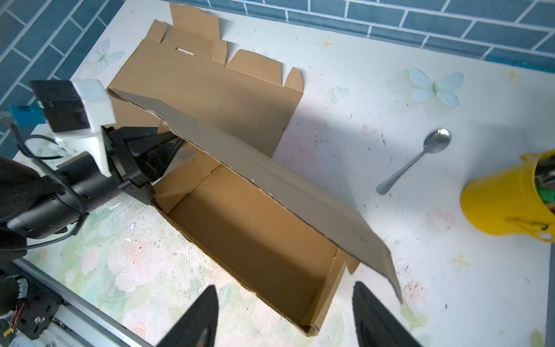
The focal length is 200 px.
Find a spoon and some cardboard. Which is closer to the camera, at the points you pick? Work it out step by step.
Spoon: pixel (438, 139), depth ~ 35.9 cm
Cardboard: pixel (236, 97), depth ~ 45.4 cm
Compare the depths: 35.9 < 45.4
Closer to the camera: spoon
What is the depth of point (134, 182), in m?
0.227
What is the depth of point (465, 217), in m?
0.334
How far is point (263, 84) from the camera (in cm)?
45.4
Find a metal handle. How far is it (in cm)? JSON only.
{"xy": [386, 184], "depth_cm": 36.4}
